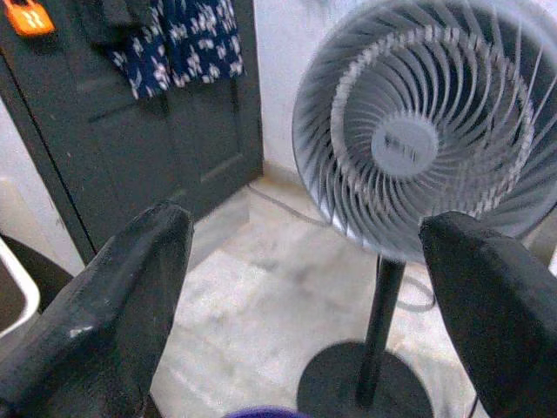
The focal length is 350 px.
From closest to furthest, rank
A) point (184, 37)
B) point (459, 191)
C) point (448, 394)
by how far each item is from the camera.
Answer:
1. point (459, 191)
2. point (448, 394)
3. point (184, 37)

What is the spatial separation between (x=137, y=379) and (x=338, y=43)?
13.63 inches

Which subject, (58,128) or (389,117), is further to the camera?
(58,128)

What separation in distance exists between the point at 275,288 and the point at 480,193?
775 millimetres

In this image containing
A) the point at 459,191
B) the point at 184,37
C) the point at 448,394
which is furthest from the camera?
the point at 184,37

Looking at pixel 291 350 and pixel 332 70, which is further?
pixel 291 350

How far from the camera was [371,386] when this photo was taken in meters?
0.710

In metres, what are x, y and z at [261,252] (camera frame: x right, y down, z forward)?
(-0.052, 0.154, 1.151)

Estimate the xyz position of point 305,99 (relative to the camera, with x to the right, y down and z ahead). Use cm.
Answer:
(3.1, -11.4, 38.3)

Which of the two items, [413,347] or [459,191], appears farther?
[413,347]

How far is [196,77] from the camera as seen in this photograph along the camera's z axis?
102.6cm

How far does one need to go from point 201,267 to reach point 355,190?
81.6 cm

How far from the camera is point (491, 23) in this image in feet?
0.913

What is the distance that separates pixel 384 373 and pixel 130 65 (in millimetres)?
949

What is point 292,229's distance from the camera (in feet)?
4.056

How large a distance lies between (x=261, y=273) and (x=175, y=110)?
0.559 m

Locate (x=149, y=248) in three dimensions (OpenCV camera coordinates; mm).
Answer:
(-26, 9, 71)

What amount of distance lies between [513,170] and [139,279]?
1.089 feet

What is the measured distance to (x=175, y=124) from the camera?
1.083 meters

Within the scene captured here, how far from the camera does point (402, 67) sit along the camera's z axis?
1.065 feet

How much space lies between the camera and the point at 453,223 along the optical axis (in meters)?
0.088

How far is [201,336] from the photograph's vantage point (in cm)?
92.2

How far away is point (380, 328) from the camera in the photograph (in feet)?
2.048
